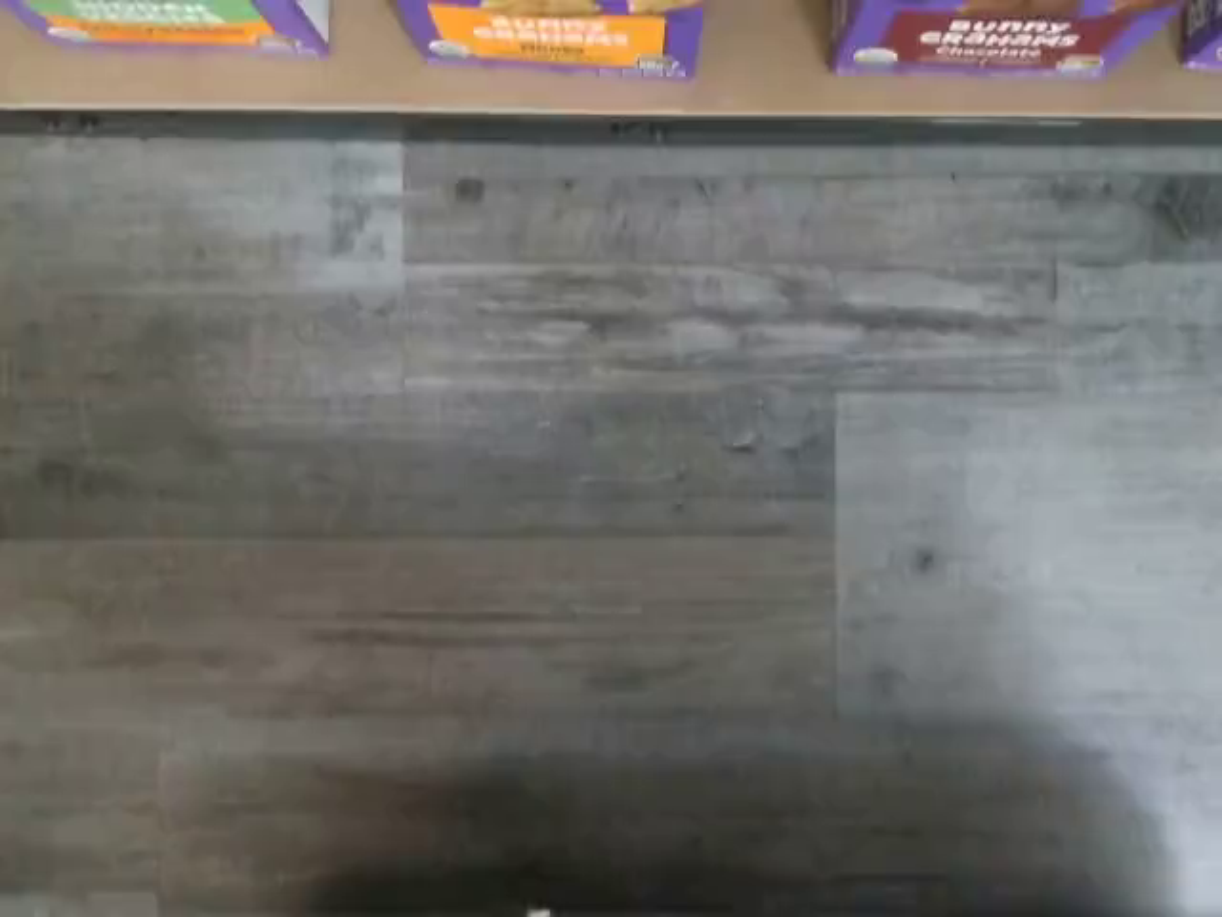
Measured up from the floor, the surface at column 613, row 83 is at 6.9 centimetres.
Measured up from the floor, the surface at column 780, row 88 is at 6.8 centimetres.
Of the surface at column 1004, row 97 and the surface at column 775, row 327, the surface at column 1004, row 97 is higher.
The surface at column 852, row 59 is 9.2 centimetres above the floor.
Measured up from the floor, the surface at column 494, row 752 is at 0.0 centimetres.
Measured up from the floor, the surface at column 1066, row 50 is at 11.3 centimetres.
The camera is 66.1 centimetres above the floor.
